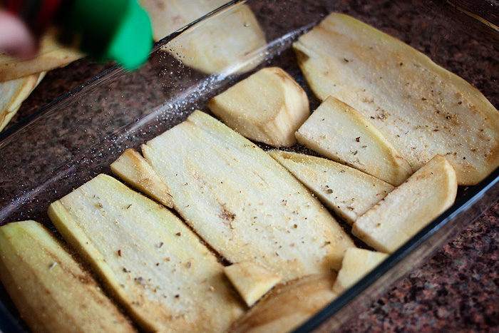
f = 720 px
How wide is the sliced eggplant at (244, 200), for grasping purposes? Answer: 0.071 m.
